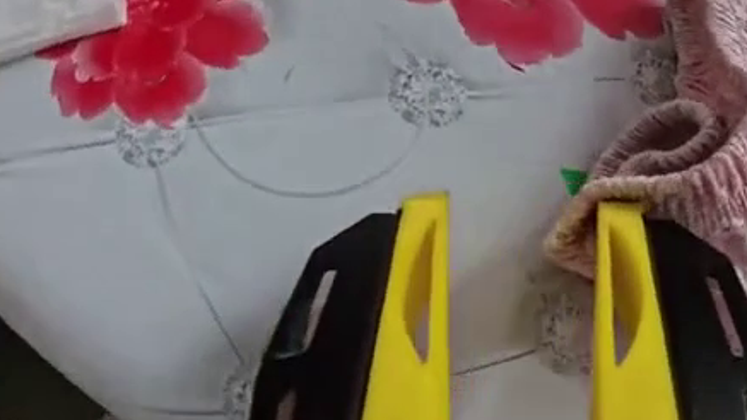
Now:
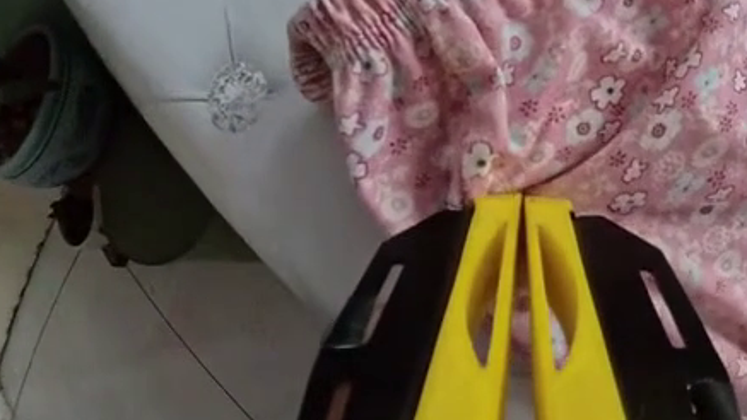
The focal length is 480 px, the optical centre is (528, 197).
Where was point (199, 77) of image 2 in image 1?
[196, 383]
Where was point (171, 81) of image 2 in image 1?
[154, 387]
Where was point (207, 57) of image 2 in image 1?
[198, 354]
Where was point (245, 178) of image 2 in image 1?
out of view
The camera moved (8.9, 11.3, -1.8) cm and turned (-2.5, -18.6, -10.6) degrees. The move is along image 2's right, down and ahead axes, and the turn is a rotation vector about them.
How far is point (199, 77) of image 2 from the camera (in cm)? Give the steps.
In image 1: (196, 383)
Lens distortion: too large to triangulate
Depth by eye ≈ 22.2 cm
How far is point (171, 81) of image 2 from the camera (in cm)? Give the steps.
In image 1: (154, 387)
Lens distortion: too large to triangulate
Depth by eye ≈ 22.4 cm
